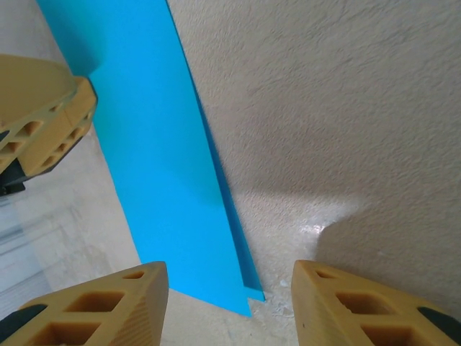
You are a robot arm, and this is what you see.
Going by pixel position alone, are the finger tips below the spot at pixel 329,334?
No.
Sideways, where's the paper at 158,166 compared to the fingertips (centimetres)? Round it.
That's 4 centimetres to the left.
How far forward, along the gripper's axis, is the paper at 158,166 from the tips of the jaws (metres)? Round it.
It's 0.06 metres.
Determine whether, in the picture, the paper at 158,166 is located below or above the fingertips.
The paper at 158,166 appears above the fingertips in the picture.
